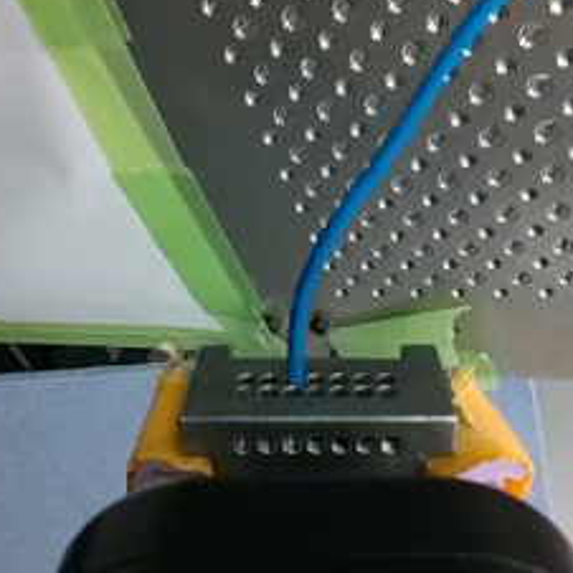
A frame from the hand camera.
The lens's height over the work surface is 23 cm.
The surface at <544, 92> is 0 cm above the work surface.
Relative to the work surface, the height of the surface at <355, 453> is 19 cm.
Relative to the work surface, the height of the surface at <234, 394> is 18 cm.
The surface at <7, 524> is 8 cm above the work surface.
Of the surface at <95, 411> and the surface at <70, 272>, the surface at <70, 272> is lower.
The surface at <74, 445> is 4 cm above the work surface.
